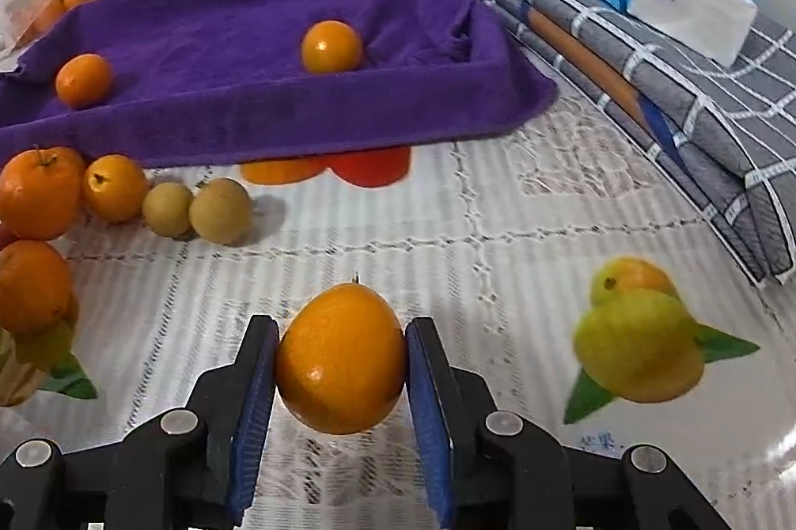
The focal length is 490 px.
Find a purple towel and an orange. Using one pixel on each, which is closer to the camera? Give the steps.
Purple towel: pixel (246, 31), depth ≈ 34.4 cm
Orange: pixel (343, 352), depth ≈ 10.4 cm
Compare the depths: 10.4 < 34.4
Answer: orange
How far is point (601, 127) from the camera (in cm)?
22.7
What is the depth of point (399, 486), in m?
0.124
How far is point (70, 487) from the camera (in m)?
0.062
